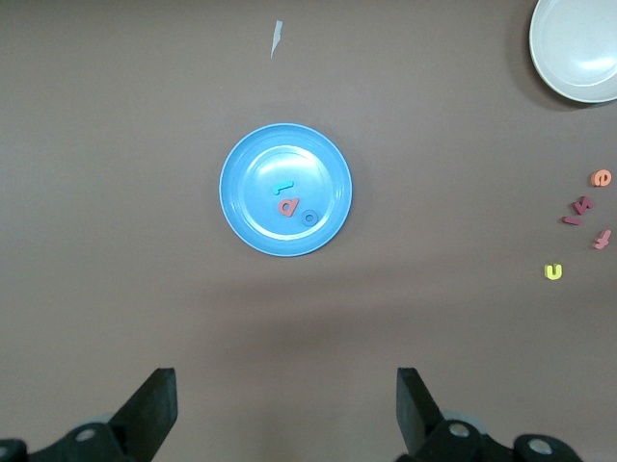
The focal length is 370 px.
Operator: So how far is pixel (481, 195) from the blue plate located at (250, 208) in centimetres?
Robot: 36.0cm.
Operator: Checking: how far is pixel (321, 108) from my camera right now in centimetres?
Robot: 56.5cm.
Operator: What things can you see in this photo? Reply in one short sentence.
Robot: There are two plates or dishes, some small colourful letters, a small pale scrap and two dark gripper fingers on a plain surface.
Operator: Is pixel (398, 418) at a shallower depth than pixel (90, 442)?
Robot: No.
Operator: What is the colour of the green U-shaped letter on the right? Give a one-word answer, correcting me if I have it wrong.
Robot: Yellow
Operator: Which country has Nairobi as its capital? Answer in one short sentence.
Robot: Nairobi is the capital of Kenya.
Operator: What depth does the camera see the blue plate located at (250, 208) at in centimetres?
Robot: 57.8cm.
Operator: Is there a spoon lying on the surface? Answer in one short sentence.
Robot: No, there is no spoon in view.
